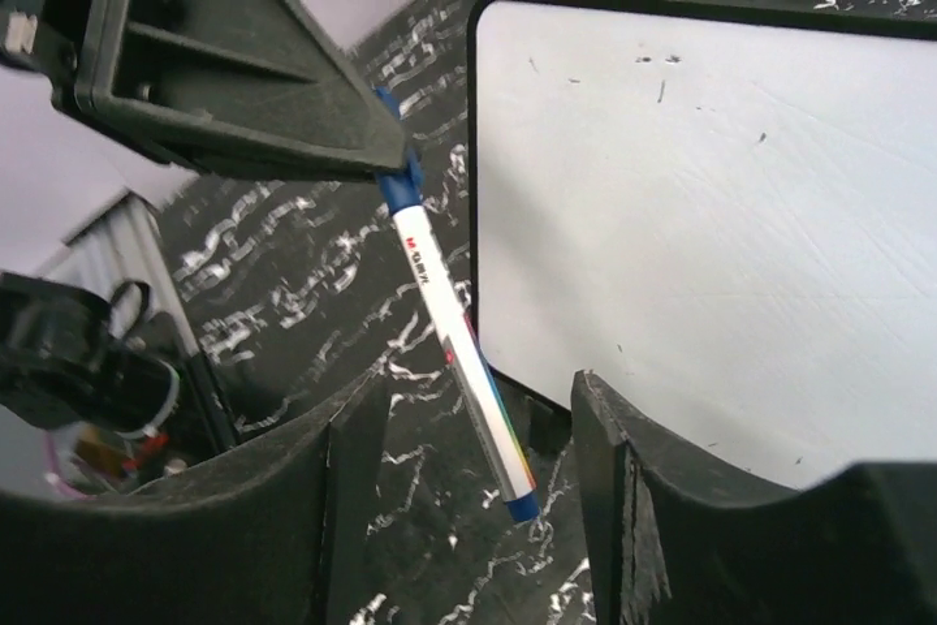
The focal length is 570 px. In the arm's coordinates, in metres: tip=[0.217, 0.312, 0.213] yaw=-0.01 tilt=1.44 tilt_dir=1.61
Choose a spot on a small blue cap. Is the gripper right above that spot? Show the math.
Small blue cap: pixel (523, 508)
Spot straight below the gripper: (499, 406)
Error right in the image ≈ -0.001 m
Error up in the image ≈ -0.024 m
Image right, in the arm's axes = (cos(yaw), sin(yaw)) = (cos(-0.01), sin(-0.01)) = (1.000, -0.010)
Image up, in the arm's axes = (-sin(yaw), cos(yaw)) = (0.010, 1.000)
Move = error right × image right + error up × image up = -0.001 × (1.000, -0.010) + (-0.024) × (0.010, 1.000) = (-0.001, -0.024) m
Target = tip + move = (0.217, 0.312) + (-0.001, -0.024) = (0.216, 0.288) m
Distance to move = √((-0.001)² + (-0.024)²) = 0.024 m
Lined up (within 0.02 m)? 0.024 ≥ 0.02, so no
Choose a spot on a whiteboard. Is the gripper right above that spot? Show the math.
Whiteboard: pixel (768, 192)
Spot straight below the gripper: (499, 406)
Error right in the image ≈ 0.091 m
Error up in the image ≈ 0.079 m
Image right, in the arm's axes = (cos(yaw), sin(yaw)) = (cos(-0.01), sin(-0.01)) = (1.000, -0.010)
Image up, in the arm's axes = (-sin(yaw), cos(yaw)) = (0.010, 1.000)
Move = error right × image right + error up × image up = 0.091 × (1.000, -0.010) + 0.079 × (0.010, 1.000) = (0.092, 0.078) m
Target = tip + move = (0.217, 0.312) + (0.092, 0.078) = (0.309, 0.390) m
Distance to move = √(0.092² + 0.078²) = 0.121 m
Lined up (within 0.02 m)? 0.121 ≥ 0.02, so no
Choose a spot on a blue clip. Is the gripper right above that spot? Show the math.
Blue clip: pixel (401, 185)
Spot straight below the gripper: (499, 406)
Error right in the image ≈ -0.017 m
Error up in the image ≈ 0.059 m
Image right, in the arm's axes = (cos(yaw), sin(yaw)) = (cos(-0.01), sin(-0.01)) = (1.000, -0.010)
Image up, in the arm's axes = (-sin(yaw), cos(yaw)) = (0.010, 1.000)
Move = error right × image right + error up × image up = -0.017 × (1.000, -0.010) + 0.059 × (0.010, 1.000) = (-0.016, 0.059) m
Target = tip + move = (0.217, 0.312) + (-0.016, 0.059) = (0.201, 0.371) m
Distance to move = √((-0.016)² + 0.059²) = 0.061 m
Lined up (within 0.02 m)? 0.061 ≥ 0.02, so no
